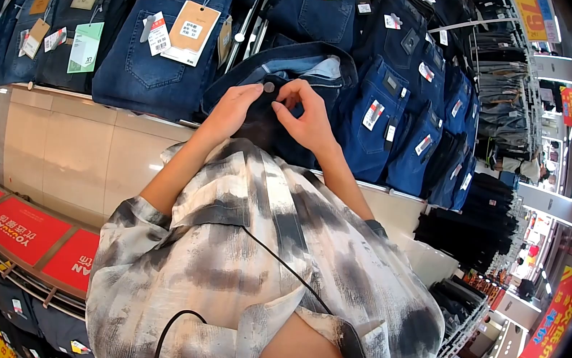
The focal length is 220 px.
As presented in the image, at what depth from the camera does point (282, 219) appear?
259 mm

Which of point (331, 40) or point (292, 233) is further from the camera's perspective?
point (331, 40)

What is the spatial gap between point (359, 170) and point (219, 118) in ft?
1.673

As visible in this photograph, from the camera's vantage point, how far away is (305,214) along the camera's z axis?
28.2 centimetres

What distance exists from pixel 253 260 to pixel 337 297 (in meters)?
0.090

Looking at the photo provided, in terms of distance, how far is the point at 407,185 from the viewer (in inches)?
32.22

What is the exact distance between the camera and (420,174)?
0.857m

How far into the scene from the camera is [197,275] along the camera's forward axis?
0.179 metres

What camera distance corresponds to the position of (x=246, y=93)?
12.27 inches

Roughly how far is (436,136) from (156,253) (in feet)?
3.309

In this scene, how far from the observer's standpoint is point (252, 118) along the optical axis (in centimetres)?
36.2

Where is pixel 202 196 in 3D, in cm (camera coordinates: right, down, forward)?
(-11.8, 2.6, 29.7)

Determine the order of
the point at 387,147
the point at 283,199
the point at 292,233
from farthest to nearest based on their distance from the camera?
the point at 387,147
the point at 283,199
the point at 292,233

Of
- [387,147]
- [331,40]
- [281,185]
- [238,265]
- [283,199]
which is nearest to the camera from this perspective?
[238,265]

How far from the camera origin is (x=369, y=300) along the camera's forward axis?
19.0 centimetres

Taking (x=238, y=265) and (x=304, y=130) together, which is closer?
(x=238, y=265)

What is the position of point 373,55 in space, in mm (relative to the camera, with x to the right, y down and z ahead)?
(283, -379, 578)

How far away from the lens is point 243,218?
0.794ft

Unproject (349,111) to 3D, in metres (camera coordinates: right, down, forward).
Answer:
(0.190, -0.197, 0.616)

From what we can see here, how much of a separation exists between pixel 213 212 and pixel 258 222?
2.10 inches

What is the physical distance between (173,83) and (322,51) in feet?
1.283

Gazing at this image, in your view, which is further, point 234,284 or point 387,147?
point 387,147

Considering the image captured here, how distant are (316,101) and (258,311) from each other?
0.292m
